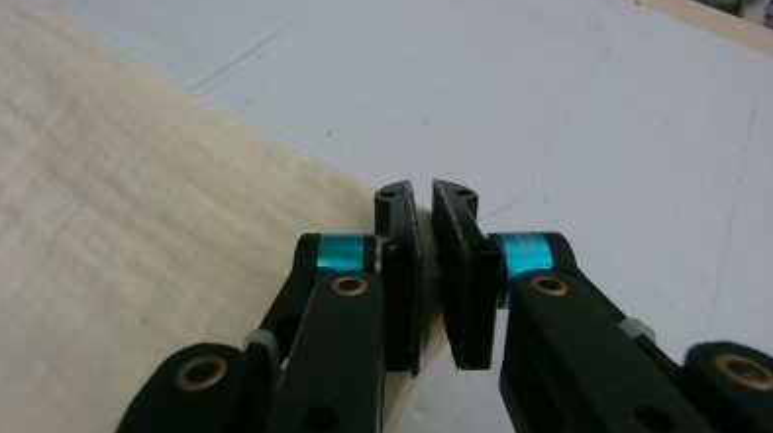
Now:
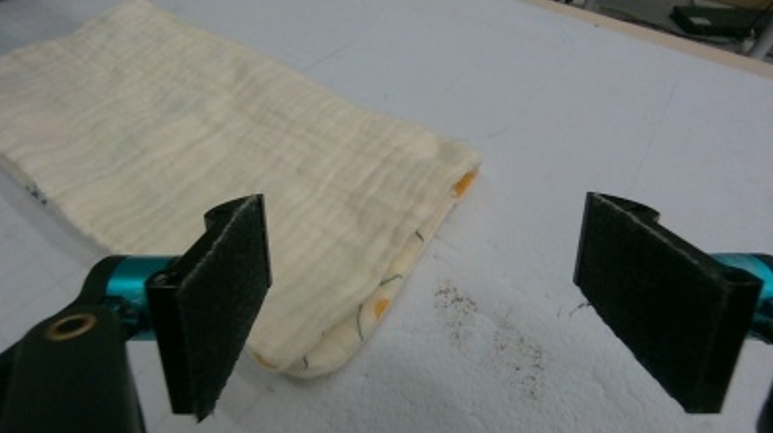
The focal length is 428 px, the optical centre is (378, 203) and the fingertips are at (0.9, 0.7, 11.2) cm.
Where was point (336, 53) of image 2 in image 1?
[255, 50]
